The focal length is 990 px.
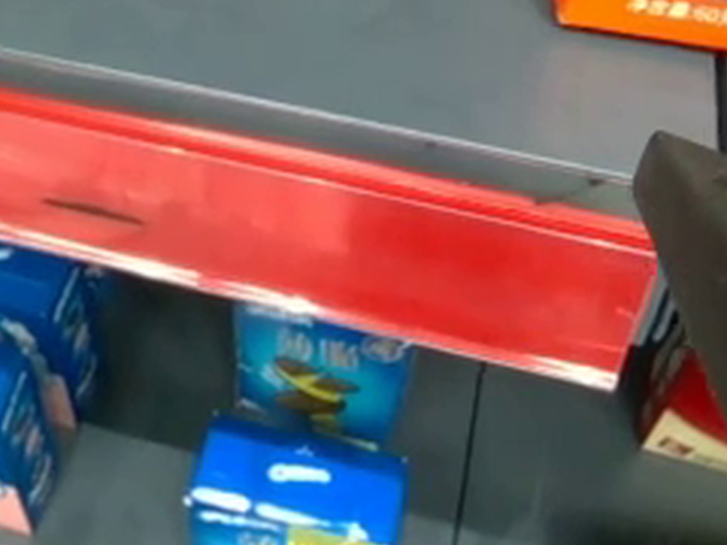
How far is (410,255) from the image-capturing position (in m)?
0.230

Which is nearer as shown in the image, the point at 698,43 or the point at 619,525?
the point at 698,43

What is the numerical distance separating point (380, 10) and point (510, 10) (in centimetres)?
3.2

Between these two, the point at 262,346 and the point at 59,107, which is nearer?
the point at 59,107

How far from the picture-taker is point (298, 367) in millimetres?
584

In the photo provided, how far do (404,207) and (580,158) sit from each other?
1.52 inches

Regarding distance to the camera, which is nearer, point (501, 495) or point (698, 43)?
point (698, 43)

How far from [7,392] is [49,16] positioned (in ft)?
1.013

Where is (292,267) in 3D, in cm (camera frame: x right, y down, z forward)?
(-1.8, -0.1, 23.7)

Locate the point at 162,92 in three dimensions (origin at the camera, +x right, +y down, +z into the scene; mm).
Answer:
(-47, -42, 227)

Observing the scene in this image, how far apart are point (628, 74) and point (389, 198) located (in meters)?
0.065

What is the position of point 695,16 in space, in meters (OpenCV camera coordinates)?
(0.074, -0.059, 0.237)

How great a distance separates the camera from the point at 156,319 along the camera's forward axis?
67.9 cm

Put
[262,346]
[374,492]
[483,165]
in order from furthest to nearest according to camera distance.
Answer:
1. [262,346]
2. [374,492]
3. [483,165]

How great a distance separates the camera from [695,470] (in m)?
0.661

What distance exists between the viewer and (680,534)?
63.8 cm

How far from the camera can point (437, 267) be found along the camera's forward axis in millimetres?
230

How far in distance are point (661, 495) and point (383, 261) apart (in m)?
0.472

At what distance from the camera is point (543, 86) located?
23.5 cm

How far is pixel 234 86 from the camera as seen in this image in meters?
0.228

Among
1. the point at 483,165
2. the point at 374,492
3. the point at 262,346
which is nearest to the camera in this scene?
the point at 483,165

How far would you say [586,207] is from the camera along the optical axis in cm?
22.0

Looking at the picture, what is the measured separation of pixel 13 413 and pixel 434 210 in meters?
0.364
